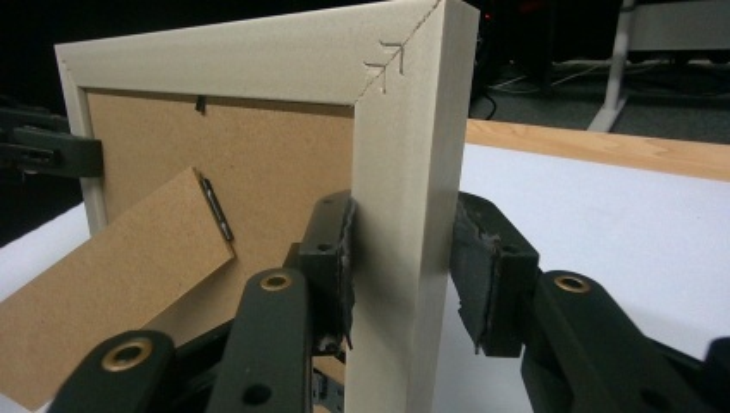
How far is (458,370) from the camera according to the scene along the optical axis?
0.674ft

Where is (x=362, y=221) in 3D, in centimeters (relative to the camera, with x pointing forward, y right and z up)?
(9.4, 0.0, -0.4)

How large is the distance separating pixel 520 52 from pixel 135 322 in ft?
6.41

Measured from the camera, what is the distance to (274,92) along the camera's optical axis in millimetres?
106

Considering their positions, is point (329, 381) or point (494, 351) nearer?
point (494, 351)

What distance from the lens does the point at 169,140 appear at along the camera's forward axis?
18.2cm

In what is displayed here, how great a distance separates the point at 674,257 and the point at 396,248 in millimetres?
230

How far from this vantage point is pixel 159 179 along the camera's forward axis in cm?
19.6

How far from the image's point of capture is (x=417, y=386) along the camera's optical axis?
0.305 feet

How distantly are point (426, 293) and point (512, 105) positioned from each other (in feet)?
5.91

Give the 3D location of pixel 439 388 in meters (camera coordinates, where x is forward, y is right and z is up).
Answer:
(0.201, 0.041, -0.098)

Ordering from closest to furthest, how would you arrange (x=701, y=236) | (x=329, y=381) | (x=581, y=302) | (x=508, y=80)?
(x=581, y=302)
(x=329, y=381)
(x=701, y=236)
(x=508, y=80)

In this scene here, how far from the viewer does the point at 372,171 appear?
0.09m

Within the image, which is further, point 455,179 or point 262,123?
point 262,123

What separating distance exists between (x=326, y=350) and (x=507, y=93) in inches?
76.63

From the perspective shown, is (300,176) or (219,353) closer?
(219,353)

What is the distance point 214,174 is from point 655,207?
0.29 meters

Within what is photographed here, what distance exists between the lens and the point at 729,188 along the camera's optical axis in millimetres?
261

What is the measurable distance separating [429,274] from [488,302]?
17 mm

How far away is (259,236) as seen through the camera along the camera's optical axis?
0.502 feet

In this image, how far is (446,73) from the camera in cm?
7.9

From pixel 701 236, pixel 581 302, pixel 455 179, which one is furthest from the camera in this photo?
pixel 701 236

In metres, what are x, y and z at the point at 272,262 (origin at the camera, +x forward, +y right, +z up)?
(0.149, -0.036, -0.022)
